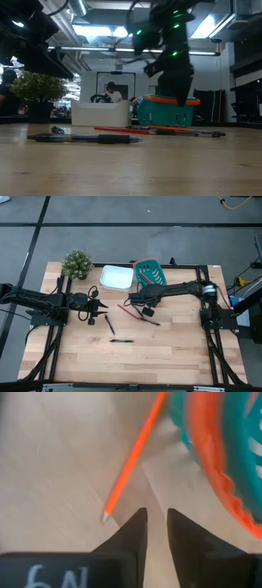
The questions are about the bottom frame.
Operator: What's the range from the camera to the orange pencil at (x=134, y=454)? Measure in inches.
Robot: 6.1 in.
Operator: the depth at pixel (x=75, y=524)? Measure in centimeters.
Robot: 16.0 cm.
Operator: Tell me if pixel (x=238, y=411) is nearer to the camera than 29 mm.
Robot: No.
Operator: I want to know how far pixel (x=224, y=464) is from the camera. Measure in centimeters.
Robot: 9.1 cm.
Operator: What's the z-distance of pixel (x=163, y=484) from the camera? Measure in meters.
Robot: 0.177 m.
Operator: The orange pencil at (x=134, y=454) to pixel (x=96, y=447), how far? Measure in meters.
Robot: 0.032 m.
